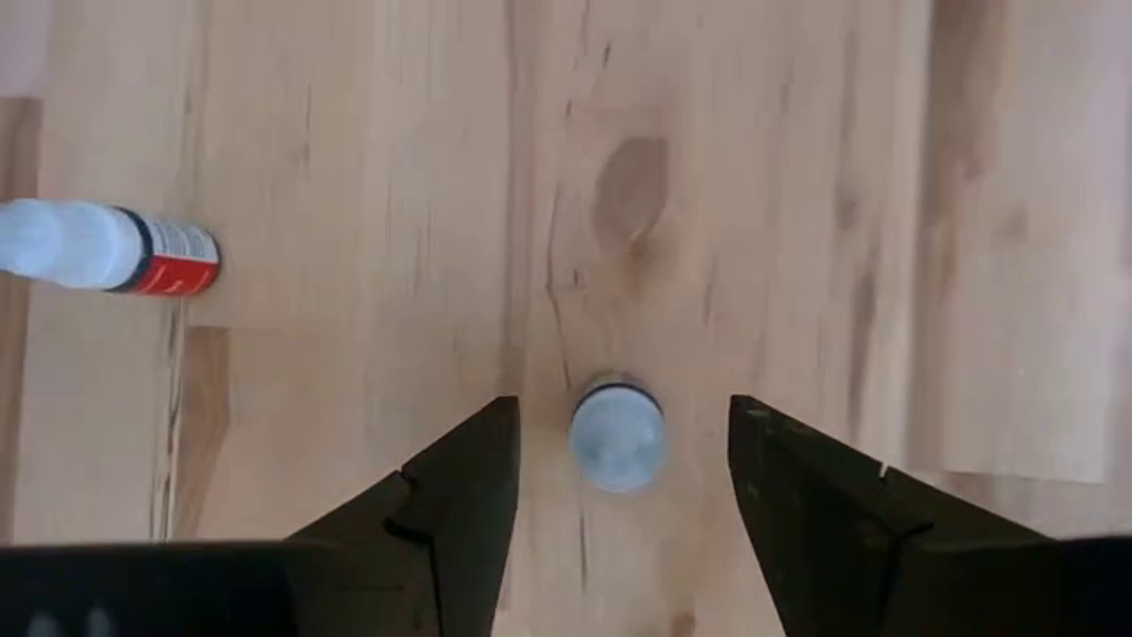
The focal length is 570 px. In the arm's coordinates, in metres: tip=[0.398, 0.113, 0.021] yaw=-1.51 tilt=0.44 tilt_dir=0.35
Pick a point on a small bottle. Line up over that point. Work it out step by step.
Small bottle: at (80, 245)
Spot straight below the gripper: (628, 417)
Error right in the picture ≈ -0.106 m
Error up in the picture ≈ 0.034 m
Picture right, in the arm's axes = (cos(yaw), sin(yaw)) = (cos(-1.51), sin(-1.51)) = (0.061, -0.998)
Picture up, in the arm's axes = (-sin(yaw), cos(yaw)) = (0.998, 0.061)
Move = error right × picture right + error up × picture up = -0.106 × (0.061, -0.998) + 0.034 × (0.998, 0.061) = (0.027, 0.108) m
Goal = tip + move = (0.398, 0.113) + (0.027, 0.108) = (0.425, 0.221) m
Length of the move = √(0.027² + 0.108²) = 0.111 m
Lined up before the move (within 0.02 m)? 0.111 ≥ 0.02, so no
